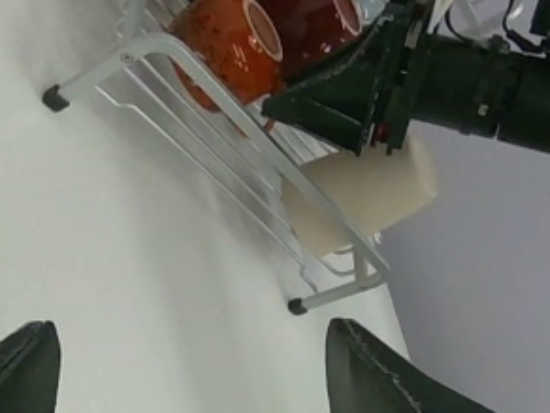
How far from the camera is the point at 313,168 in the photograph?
1.966 ft

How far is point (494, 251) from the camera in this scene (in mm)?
862

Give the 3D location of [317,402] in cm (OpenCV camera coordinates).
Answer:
(3.6, 17.1, 64.1)

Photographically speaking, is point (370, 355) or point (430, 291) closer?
point (370, 355)

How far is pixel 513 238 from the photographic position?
852mm

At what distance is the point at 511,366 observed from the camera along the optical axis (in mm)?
859

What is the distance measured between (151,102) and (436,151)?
43.1 cm

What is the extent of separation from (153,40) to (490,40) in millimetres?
211

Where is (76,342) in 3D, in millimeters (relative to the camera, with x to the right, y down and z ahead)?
(-117, 79, 418)

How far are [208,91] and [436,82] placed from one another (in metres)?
0.14

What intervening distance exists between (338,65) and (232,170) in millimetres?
167

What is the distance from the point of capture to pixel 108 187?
0.49 m

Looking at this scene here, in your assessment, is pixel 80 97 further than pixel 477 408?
Yes

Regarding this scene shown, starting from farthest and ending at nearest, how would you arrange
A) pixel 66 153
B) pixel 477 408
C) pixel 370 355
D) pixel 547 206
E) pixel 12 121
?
1. pixel 547 206
2. pixel 66 153
3. pixel 12 121
4. pixel 370 355
5. pixel 477 408

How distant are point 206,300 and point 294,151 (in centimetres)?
25.0

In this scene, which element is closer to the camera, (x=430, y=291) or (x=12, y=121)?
(x=12, y=121)

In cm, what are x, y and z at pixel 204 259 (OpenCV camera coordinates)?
(-5.5, 4.0, 55.9)

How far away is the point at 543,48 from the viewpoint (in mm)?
477

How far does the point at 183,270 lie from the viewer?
532 millimetres

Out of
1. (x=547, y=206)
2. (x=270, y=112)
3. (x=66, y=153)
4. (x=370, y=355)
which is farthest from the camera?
(x=547, y=206)

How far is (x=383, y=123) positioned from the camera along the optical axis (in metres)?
0.50

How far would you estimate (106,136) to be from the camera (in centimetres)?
50.2

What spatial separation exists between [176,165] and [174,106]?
0.05 m
